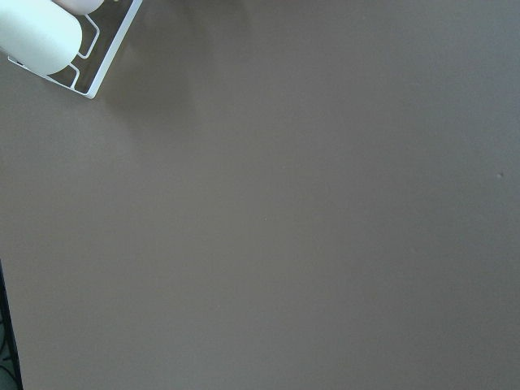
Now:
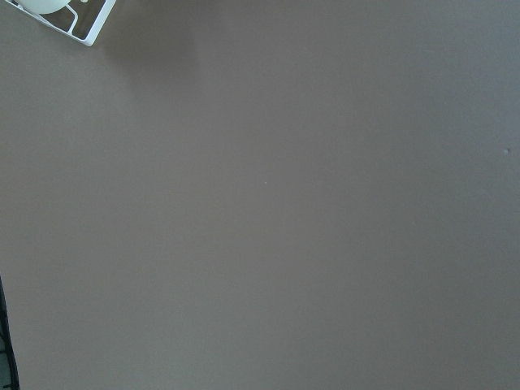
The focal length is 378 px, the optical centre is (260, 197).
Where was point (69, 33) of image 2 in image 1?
[71, 88]
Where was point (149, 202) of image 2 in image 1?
[154, 245]
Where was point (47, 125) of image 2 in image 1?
[53, 176]
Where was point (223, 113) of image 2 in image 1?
[221, 155]
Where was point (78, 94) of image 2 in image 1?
[82, 145]
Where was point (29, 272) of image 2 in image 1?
[39, 321]
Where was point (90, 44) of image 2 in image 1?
[92, 97]
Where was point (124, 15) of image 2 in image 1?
[123, 68]
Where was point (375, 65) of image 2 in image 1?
[364, 101]
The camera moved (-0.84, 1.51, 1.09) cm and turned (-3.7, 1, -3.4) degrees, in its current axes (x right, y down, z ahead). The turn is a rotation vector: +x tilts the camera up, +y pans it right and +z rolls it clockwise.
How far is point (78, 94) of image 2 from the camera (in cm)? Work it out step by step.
Same point in image 1: (82, 145)
Lens distortion: small
Corrected for the turn = (82, 145) rotated by (3.7, -1, 3.4) degrees = (76, 108)
Parallax in y = 108 − 94 = 14 px
Pixels from centre = 108 − 197 = -89 px
Depth = (focal length × move down − pixels from centre × move ahead) ÷ parallax = (378 × 1.51 − (-89) × 1.09) ÷ 14 = (570.78 − (-97.01)) ÷ 14 = 667.79 ÷ 14 = 47.7 cm
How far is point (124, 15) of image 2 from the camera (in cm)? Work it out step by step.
Same point in image 1: (123, 68)
Lens distortion: small
Corrected for the turn = (123, 68) rotated by (3.7, -1, 3.4) degrees = (121, 31)
Parallax in y = 31 − 15 = 16 px
Pixels from centre = 31 − 197 = -166 px
Depth = (focal length × move down − pixels from centre × move ahead) ÷ parallax = (378 × 1.51 − (-166) × 1.09) ÷ 16 = (570.78 − (-180.94)) ÷ 16 = 751.72 ÷ 16 = 47.0 cm
